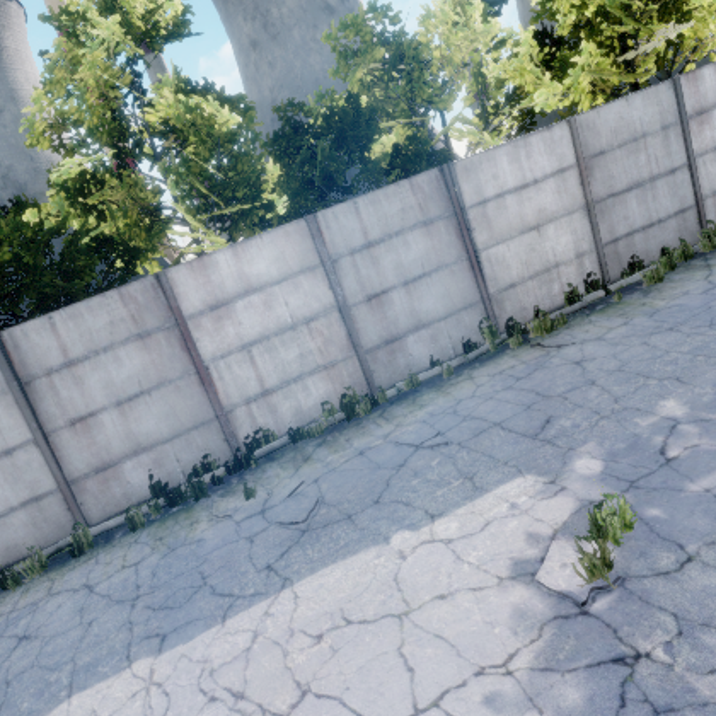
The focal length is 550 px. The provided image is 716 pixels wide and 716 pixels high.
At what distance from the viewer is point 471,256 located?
11137 millimetres

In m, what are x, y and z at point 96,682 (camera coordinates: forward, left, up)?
(5.85, 2.80, -3.41)

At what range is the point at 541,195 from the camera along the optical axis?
11334 mm

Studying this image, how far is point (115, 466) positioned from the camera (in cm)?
950

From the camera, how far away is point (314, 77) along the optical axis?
2917 inches

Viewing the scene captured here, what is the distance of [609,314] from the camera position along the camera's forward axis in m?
10.9

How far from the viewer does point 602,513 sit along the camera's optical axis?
18.0 ft

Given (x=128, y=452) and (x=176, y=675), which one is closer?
(x=176, y=675)

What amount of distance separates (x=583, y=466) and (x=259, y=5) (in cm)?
8561

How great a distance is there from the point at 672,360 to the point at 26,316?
12.6 m

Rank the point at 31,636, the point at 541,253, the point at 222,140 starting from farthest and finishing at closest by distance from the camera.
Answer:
1. the point at 541,253
2. the point at 222,140
3. the point at 31,636

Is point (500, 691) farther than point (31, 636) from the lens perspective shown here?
No

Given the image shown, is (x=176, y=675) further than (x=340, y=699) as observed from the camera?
Yes

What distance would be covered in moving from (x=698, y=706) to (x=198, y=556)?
5687 mm

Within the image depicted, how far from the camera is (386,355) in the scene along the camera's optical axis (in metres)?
10.9

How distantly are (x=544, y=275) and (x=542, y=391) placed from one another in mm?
3910

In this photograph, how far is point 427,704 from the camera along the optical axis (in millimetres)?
4491

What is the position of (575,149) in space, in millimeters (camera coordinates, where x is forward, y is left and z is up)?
(11358, -4433, 4351)

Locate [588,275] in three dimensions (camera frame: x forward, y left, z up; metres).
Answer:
(12.11, -4.91, 1.84)

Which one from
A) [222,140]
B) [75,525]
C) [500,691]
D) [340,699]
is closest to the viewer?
[500,691]

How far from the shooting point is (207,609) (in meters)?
6.41

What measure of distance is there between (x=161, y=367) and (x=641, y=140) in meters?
11.1

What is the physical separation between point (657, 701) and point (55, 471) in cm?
877
